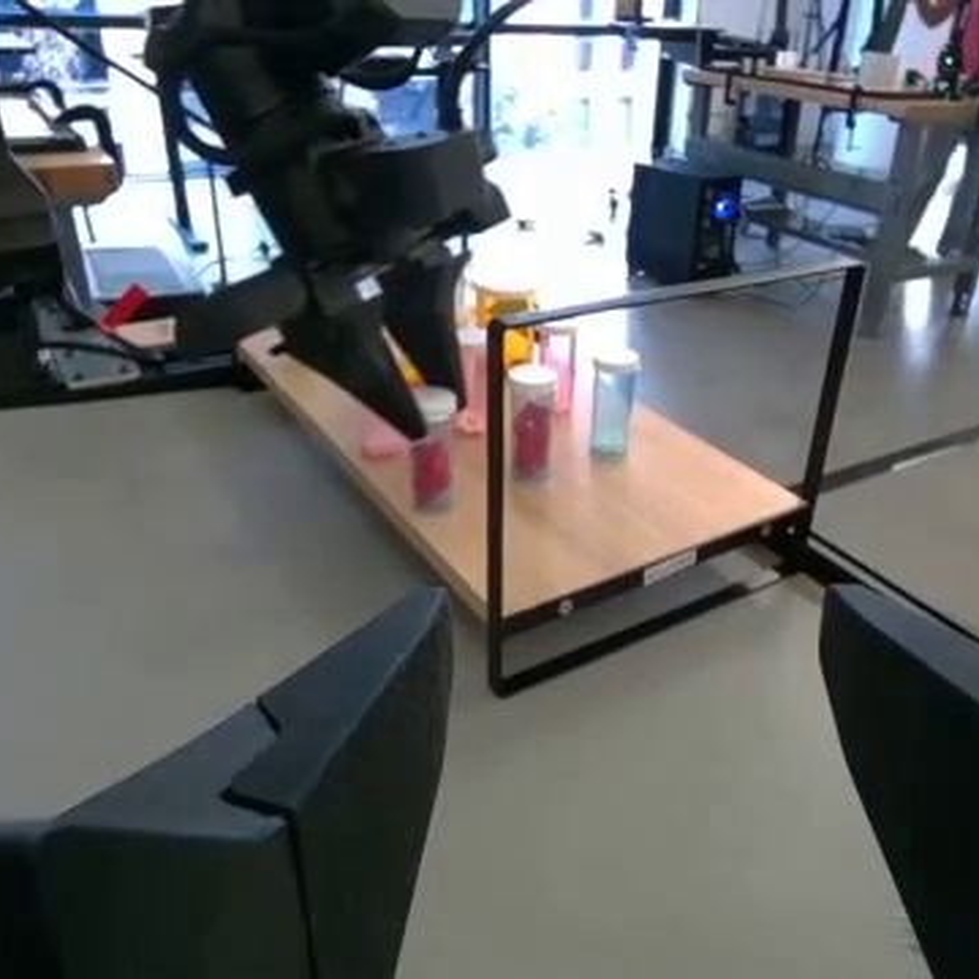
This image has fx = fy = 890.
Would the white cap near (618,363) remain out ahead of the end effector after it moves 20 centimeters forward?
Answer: yes
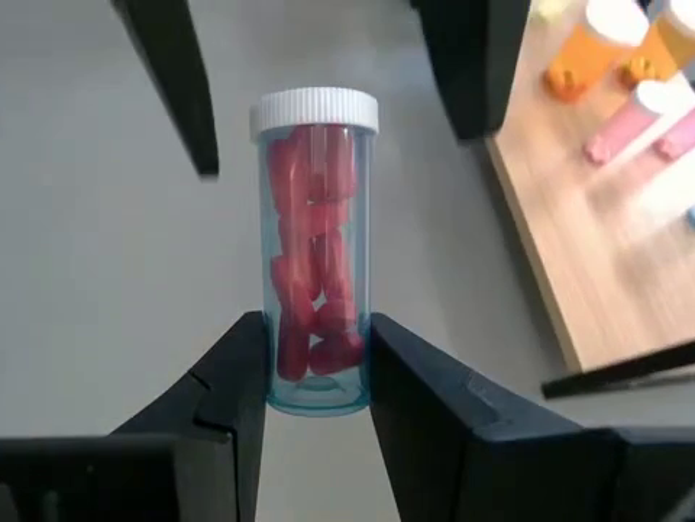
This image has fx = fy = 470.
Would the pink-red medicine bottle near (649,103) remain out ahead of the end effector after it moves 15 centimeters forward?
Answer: yes
